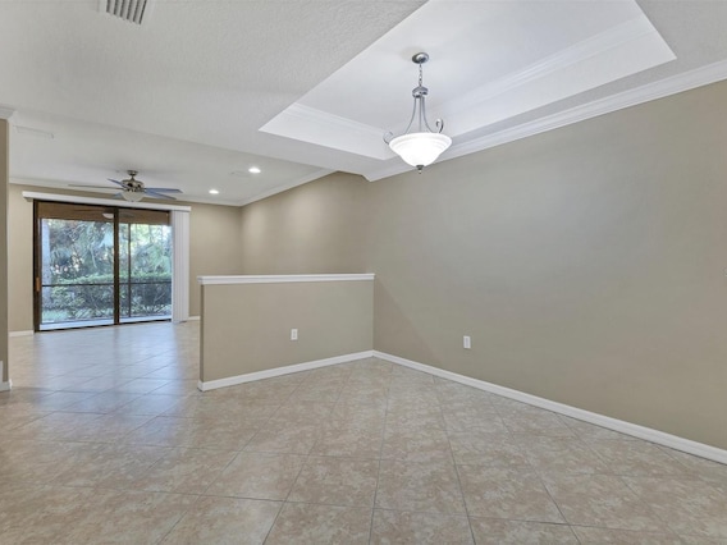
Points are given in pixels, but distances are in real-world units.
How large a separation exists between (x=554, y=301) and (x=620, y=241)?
2.13ft

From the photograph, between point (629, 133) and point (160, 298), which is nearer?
point (629, 133)

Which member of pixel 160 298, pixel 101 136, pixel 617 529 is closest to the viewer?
pixel 617 529

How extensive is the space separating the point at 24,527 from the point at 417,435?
2123mm

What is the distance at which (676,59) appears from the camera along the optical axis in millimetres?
2123

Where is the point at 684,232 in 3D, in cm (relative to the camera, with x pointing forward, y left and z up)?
(233, -204, 26)

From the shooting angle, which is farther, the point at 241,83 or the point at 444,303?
the point at 444,303

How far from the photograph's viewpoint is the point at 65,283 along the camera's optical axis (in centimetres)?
657

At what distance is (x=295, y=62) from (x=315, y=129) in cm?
137

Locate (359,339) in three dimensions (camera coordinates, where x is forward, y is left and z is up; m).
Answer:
(4.62, 0.06, -0.86)

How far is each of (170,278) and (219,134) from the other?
17.5ft

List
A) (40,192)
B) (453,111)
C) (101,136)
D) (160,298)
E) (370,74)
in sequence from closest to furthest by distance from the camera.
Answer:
(370,74), (453,111), (101,136), (40,192), (160,298)

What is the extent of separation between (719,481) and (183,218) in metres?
8.27

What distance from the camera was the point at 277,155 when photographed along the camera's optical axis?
3.91m

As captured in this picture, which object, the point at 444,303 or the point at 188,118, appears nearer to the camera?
the point at 188,118

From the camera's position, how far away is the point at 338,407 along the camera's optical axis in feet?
10.0

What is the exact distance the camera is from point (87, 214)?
6.70m

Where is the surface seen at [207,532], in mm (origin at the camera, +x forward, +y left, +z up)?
(1607, 691, -1157)

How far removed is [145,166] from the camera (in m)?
5.28

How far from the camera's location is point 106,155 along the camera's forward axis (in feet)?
15.5

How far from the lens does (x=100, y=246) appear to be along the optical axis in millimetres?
6877

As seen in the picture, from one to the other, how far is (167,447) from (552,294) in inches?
120

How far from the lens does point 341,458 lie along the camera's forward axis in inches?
88.6
